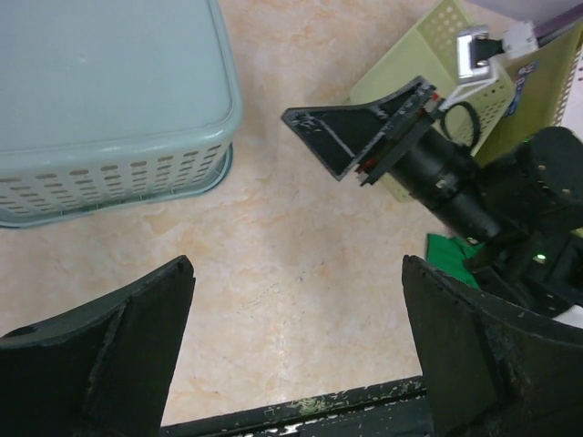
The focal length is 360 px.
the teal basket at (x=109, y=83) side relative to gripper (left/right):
left
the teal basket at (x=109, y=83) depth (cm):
26.7
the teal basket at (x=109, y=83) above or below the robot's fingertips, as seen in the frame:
above
